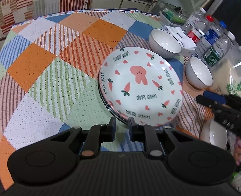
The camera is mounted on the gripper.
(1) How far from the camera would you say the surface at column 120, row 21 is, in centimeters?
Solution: 39.9
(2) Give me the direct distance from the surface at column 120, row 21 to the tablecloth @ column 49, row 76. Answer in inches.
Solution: 13.7
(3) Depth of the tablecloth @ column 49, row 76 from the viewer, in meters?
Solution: 0.240
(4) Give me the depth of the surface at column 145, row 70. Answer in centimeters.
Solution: 28.8
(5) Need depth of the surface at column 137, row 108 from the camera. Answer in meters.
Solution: 0.241
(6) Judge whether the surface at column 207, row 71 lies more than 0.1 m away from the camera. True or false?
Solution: True
